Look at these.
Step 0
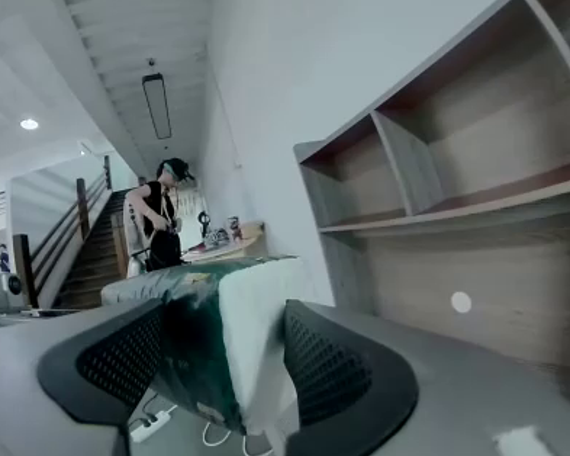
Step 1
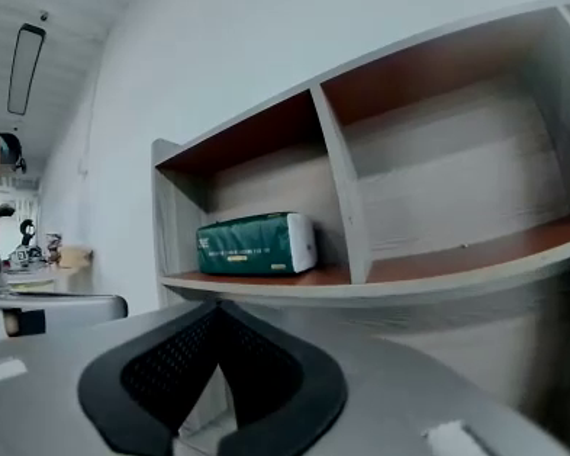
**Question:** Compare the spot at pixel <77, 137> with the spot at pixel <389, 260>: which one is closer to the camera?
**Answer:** The spot at pixel <389, 260> is nearer.

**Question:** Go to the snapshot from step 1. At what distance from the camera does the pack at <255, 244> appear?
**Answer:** About 27.9 cm from the camera.

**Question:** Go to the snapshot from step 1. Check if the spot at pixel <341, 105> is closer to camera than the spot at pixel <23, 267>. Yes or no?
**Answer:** yes

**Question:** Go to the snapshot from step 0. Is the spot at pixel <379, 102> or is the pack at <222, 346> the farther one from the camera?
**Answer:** It's the spot at pixel <379, 102>.

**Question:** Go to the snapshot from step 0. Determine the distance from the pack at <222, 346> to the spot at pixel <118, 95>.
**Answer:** The distance is about 273.5 cm.

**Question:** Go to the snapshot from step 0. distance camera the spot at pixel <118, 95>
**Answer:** Approximately 162.7 cm.

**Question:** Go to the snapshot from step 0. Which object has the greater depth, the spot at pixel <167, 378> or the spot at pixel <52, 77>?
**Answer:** The spot at pixel <52, 77>, by depth.

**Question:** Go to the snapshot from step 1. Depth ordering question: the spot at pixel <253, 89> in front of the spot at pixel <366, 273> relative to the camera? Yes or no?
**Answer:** no

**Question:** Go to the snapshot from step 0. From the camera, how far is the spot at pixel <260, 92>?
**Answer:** Its depth is about 99.8 cm.

